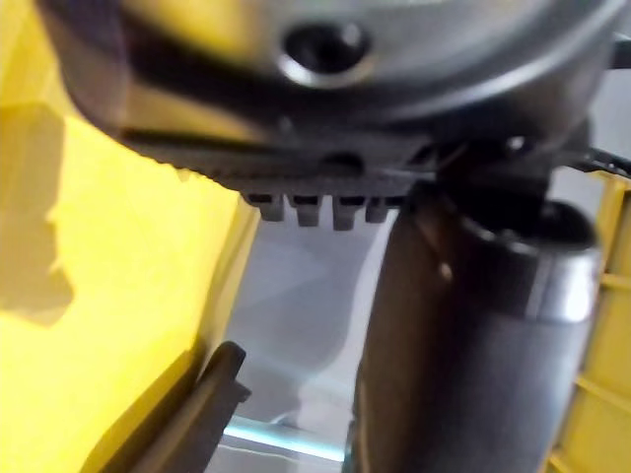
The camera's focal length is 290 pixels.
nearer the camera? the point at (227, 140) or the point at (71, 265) In this photo, of the point at (227, 140) and the point at (71, 265), the one closer to the camera is the point at (227, 140).
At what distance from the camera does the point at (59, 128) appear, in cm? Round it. The z-distance from the camera to the point at (59, 128) is 10 centimeters.
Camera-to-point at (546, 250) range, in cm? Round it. The depth of the point at (546, 250) is 5 centimeters.
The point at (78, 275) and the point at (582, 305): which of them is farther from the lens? For the point at (78, 275) versus the point at (582, 305), the deeper object is the point at (78, 275).
